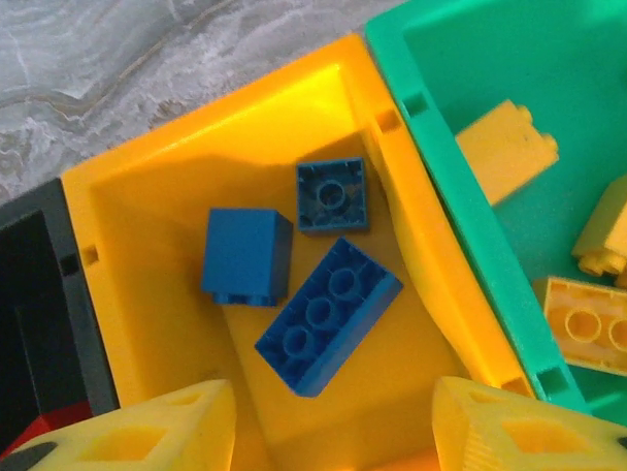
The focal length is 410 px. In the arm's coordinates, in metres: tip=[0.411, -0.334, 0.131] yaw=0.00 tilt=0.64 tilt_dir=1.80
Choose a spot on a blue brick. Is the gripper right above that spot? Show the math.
Blue brick: pixel (347, 293)
Going straight down, the gripper lands at: (368, 359)
Gap right in the picture ≈ -0.004 m
Gap up in the picture ≈ 0.029 m
Picture right, in the arm's axes = (cos(yaw), sin(yaw)) = (cos(0.00), sin(0.00)) = (1.000, 0.000)
Picture up, in the arm's axes = (-sin(yaw), cos(yaw)) = (0.000, 1.000)
Move = gap right × picture right + gap up × picture up = -0.004 × (1.000, 0.000) + 0.029 × (0.000, 1.000) = (-0.004, 0.029) m
New position = tip + move = (0.411, -0.334) + (-0.004, 0.029) = (0.407, -0.305) m
Distance to move = √((-0.004)² + 0.029²) = 0.029 m
Lined up (within 0.02 m)? 0.029 ≥ 0.02, so no
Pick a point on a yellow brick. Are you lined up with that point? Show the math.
Yellow brick: pixel (504, 152)
Going straight down, the gripper lands at: (368, 359)
Gap right in the picture ≈ 0.059 m
Gap up in the picture ≈ 0.085 m
Picture right, in the arm's axes = (cos(yaw), sin(yaw)) = (cos(0.00), sin(0.00)) = (1.000, 0.000)
Picture up, in the arm's axes = (-sin(yaw), cos(yaw)) = (0.000, 1.000)
Move = gap right × picture right + gap up × picture up = 0.059 × (1.000, 0.000) + 0.085 × (0.000, 1.000) = (0.059, 0.085) m
New position = tip + move = (0.411, -0.334) + (0.059, 0.085) = (0.470, -0.249) m
Distance to move = √(0.059² + 0.085²) = 0.103 m
Lined up (within 0.02 m)? 0.103 ≥ 0.02, so no
